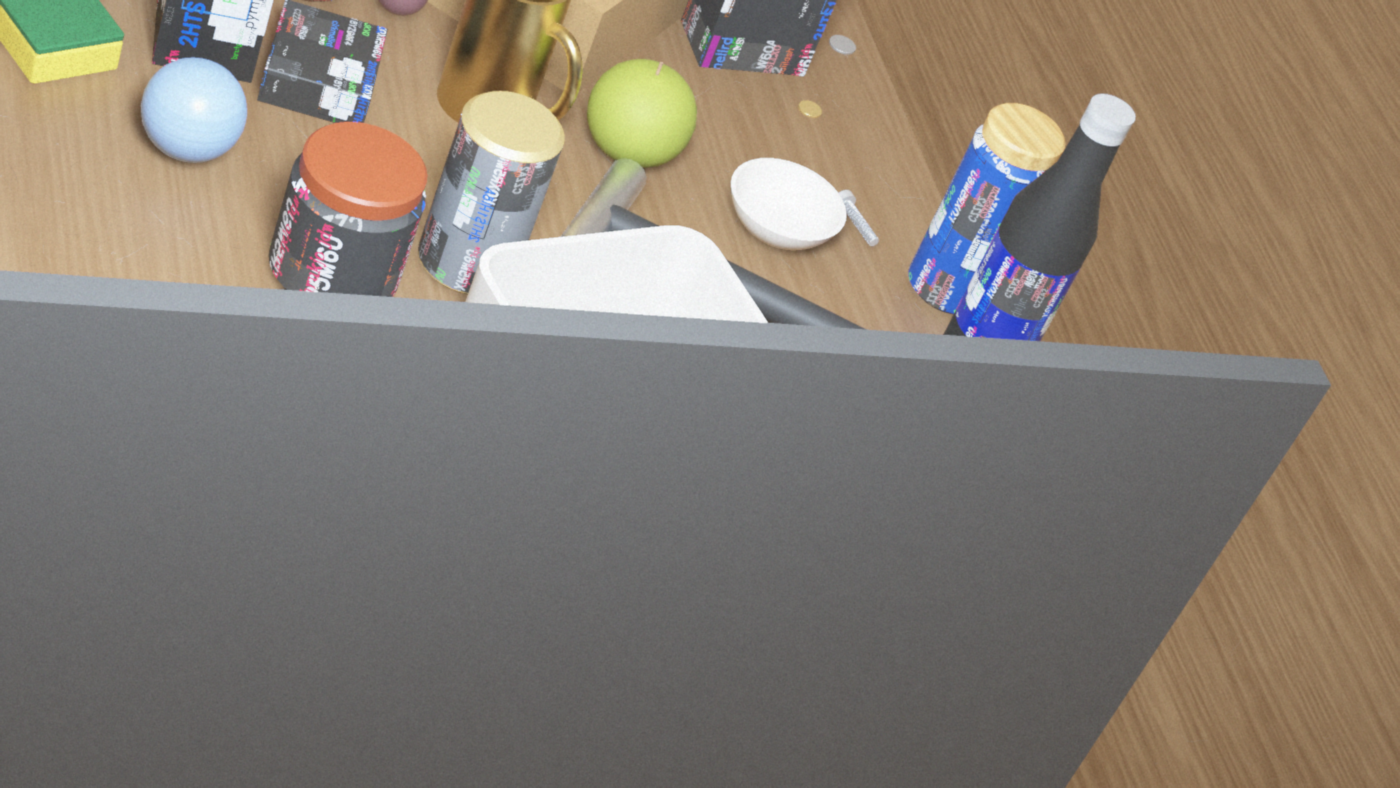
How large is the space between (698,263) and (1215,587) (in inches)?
63.36

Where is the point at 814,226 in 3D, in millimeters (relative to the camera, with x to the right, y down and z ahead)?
(80, -117, 1886)

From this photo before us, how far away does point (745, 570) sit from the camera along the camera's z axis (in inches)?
60.51

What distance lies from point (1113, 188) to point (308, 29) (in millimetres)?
2066

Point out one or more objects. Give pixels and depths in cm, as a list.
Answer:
- bowl (786, 204): 189.7 cm
- can (489, 184): 166.7 cm

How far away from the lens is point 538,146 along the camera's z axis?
166.3 centimetres

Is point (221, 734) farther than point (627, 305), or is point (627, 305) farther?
point (627, 305)

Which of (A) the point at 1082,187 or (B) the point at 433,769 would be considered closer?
(B) the point at 433,769

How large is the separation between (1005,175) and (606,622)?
44.9 centimetres

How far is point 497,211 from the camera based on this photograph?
66.16 inches

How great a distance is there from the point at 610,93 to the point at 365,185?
265 mm

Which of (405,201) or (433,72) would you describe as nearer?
(405,201)

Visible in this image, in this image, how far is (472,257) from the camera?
1.706 metres

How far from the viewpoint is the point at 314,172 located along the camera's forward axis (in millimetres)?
1624

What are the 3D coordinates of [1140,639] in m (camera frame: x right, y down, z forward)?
(0.274, 0.153, 1.681)

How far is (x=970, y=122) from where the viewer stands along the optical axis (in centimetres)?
372.2

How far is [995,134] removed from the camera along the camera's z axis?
1782 millimetres

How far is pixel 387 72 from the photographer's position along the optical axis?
1.870 meters
